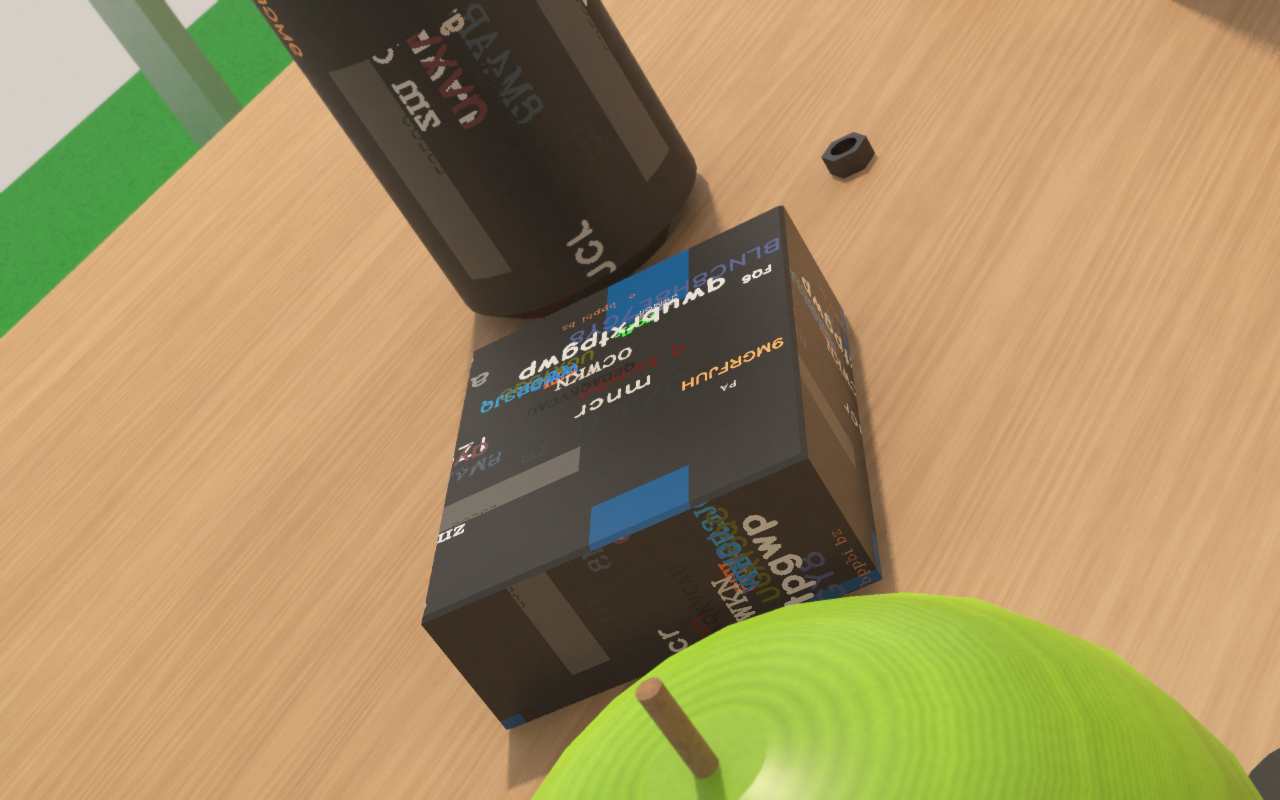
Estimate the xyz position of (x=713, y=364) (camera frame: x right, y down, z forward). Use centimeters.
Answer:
(1.3, -0.6, 30.0)

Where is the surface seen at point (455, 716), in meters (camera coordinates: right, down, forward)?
(-0.032, 0.056, 0.310)

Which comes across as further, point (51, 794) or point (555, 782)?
point (51, 794)

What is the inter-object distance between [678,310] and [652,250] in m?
0.090

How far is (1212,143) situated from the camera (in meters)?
0.327

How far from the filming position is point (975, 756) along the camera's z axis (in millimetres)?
142

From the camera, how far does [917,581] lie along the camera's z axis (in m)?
0.274

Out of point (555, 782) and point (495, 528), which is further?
point (495, 528)

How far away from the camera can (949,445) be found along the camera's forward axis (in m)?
0.297

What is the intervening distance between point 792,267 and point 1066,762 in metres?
0.182

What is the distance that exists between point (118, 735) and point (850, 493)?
6.86 inches

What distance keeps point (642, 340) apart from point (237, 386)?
0.197 meters

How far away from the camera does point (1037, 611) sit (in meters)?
0.255

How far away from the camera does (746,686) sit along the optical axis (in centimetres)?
15.7

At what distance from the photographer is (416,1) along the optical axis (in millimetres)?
367

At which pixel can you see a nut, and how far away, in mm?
(848, 155), 389 mm

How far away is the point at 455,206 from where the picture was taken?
0.394m

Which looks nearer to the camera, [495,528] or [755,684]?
[755,684]
